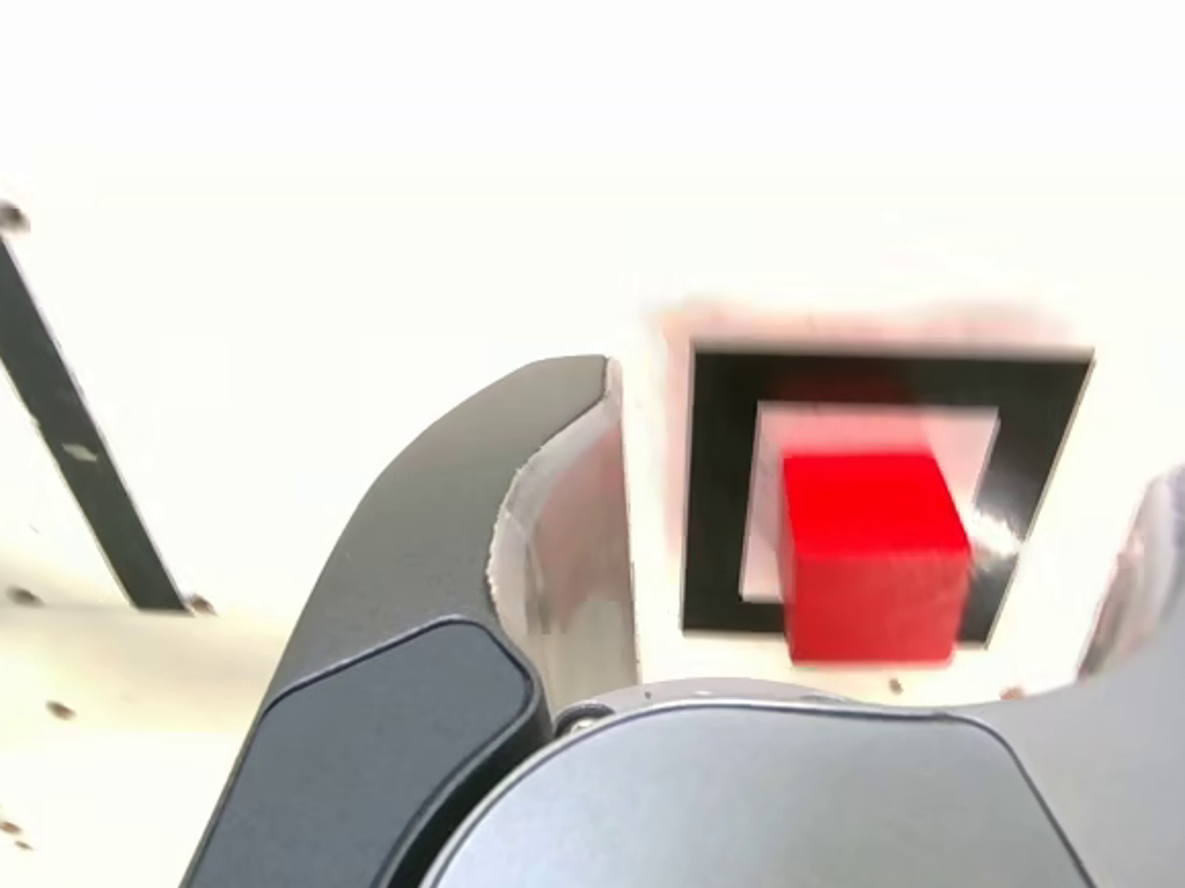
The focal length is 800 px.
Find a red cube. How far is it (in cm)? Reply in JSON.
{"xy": [874, 553], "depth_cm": 18.4}
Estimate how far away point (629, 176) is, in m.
0.18
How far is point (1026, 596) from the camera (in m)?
0.24
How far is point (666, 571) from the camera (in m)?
0.24
